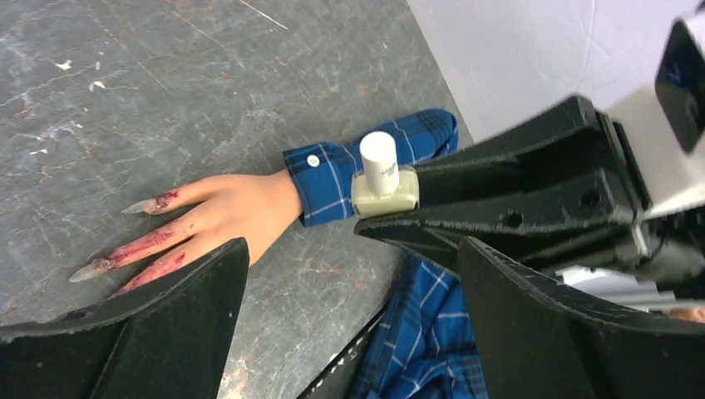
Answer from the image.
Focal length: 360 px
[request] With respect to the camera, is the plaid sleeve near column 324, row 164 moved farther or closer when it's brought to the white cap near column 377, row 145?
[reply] closer
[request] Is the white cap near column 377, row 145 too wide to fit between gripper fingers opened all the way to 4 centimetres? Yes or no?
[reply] no
